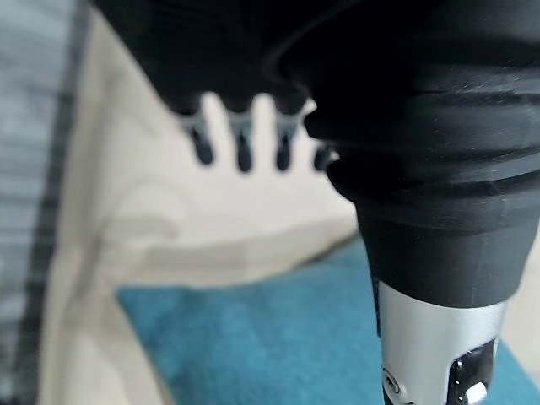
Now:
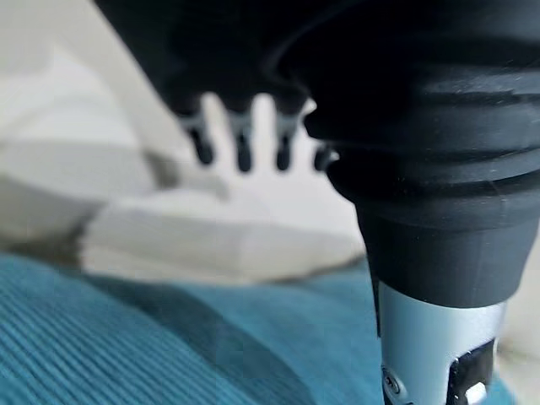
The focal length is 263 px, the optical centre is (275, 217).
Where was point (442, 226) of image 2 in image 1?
on the gripper
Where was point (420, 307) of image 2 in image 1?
on the gripper
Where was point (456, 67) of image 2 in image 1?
on the gripper
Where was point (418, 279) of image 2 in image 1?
on the gripper
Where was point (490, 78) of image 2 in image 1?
on the gripper
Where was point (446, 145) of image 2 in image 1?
on the gripper
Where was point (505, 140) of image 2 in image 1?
on the gripper
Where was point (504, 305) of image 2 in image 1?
on the gripper
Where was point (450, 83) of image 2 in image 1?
on the gripper
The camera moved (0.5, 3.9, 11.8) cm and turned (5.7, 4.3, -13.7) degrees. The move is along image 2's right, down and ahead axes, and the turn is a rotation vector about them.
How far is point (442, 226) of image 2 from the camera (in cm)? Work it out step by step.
Same point in image 1: it moves with the camera, so can't triangulate
Depth: about 5.8 cm
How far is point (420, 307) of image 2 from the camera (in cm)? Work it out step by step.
Same point in image 1: it moves with the camera, so can't triangulate
Depth: about 7.2 cm
